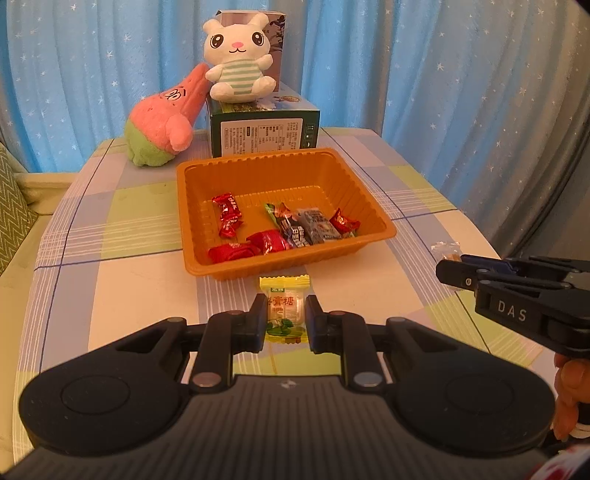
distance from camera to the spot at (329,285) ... 35.2 cm
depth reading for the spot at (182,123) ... 45.9 cm
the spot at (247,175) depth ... 43.5 cm
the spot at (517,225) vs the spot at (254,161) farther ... the spot at (517,225)
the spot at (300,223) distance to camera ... 39.7 cm
